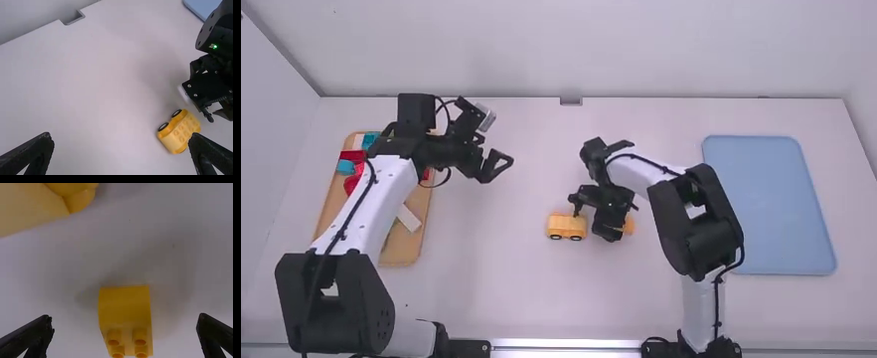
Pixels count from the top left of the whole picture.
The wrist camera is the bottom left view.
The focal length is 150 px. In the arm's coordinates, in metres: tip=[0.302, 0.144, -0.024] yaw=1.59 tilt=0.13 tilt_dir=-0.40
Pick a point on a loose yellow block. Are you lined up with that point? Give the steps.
Loose yellow block: at (126, 319)
Going straight down, the gripper lands at: (124, 322)
Offset right in the picture ≈ 0.001 m
Offset up in the picture ≈ 0.011 m
Picture right, in the arm's axes = (cos(yaw), sin(yaw)) = (cos(1.59), sin(1.59)) = (-0.019, 1.000)
Picture up, in the arm's axes = (-sin(yaw), cos(yaw)) = (-1.000, -0.019)
Move = offset right × picture right + offset up × picture up = 0.001 × (-0.019, 1.000) + 0.011 × (-1.000, -0.019) = (-0.011, 0.001) m
Target = tip + move = (0.302, 0.144) + (-0.011, 0.001) = (0.291, 0.145) m
Length of the move = √((-0.011)² + 0.001²) = 0.011 m
Lined up (within 0.02 m)? 0.011 < 0.02, so yes
